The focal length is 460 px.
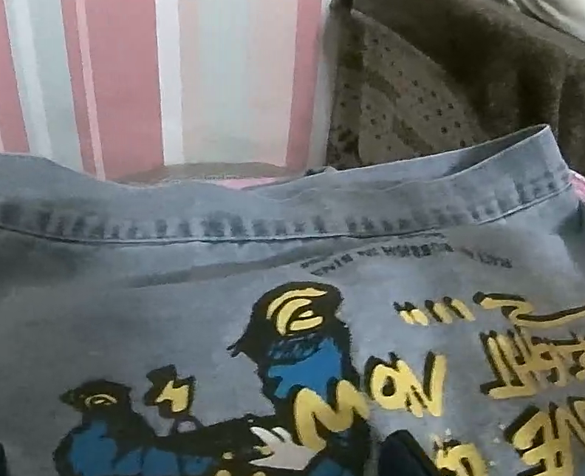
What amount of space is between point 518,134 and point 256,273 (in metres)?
0.218

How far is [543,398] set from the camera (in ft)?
0.452

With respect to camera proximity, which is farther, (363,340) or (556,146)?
(556,146)

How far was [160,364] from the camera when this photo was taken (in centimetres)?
13.3

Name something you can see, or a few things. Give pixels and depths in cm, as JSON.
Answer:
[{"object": "folded grey denim garment", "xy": [9, 340], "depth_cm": 13.2}]

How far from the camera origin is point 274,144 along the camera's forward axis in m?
0.878

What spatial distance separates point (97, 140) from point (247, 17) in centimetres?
33.9

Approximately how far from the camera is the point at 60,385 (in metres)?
0.120

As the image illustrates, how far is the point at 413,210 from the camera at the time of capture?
0.860 ft

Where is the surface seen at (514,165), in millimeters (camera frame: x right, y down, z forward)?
(149, -52, 277)

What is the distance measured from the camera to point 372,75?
0.739 metres

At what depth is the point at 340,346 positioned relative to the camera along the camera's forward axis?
14.2 cm

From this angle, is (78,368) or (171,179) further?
(171,179)

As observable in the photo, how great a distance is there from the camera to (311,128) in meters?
0.887

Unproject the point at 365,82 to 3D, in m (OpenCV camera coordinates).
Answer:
(0.136, -0.272, 0.765)

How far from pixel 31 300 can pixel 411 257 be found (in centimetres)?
15.5

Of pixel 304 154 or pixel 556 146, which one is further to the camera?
pixel 304 154

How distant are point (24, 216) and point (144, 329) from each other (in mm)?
95
